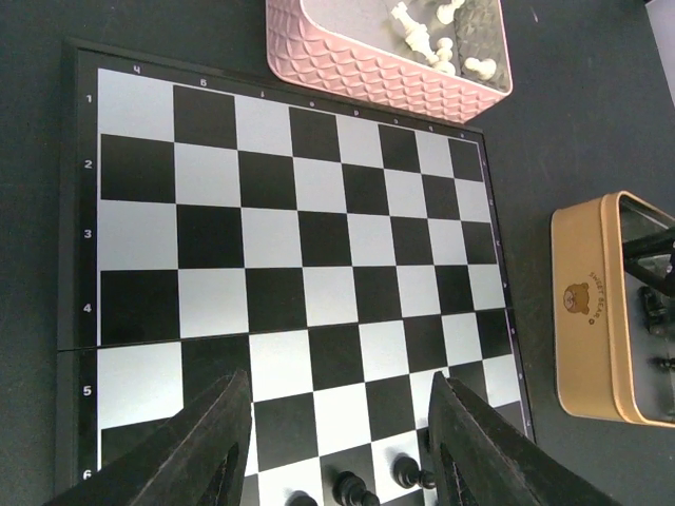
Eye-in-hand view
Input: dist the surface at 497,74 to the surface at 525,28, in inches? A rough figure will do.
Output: 7 inches
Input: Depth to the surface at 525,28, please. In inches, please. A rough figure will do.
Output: 17 inches
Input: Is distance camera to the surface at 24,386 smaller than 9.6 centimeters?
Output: no
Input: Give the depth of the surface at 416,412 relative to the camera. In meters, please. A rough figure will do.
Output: 0.24 meters
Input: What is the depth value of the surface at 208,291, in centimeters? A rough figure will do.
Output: 19 centimeters
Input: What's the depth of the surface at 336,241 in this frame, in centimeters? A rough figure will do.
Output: 24 centimeters
